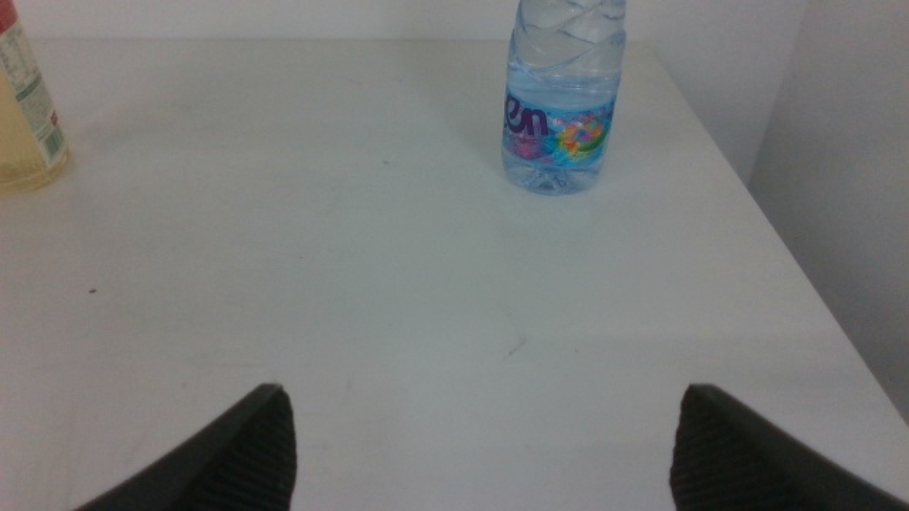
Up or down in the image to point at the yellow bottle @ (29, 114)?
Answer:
up
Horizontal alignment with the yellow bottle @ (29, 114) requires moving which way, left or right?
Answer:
left
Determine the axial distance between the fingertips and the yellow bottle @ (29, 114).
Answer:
about 0.281 metres
